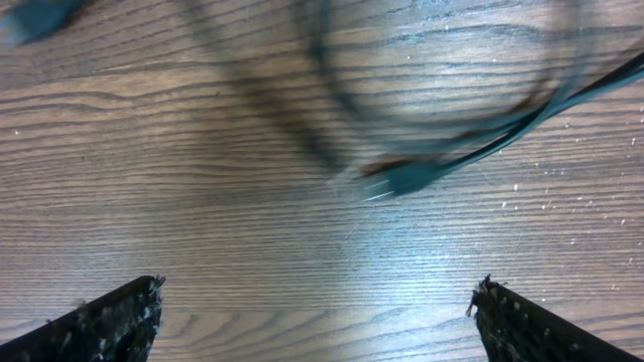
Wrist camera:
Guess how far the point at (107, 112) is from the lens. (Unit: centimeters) 17.3
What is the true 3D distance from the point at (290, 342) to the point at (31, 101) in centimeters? 21.4
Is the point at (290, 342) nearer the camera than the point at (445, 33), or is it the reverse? point at (445, 33)
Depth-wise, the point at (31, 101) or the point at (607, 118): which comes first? point at (607, 118)
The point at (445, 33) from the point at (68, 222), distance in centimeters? 24.2
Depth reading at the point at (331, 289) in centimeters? 20.7
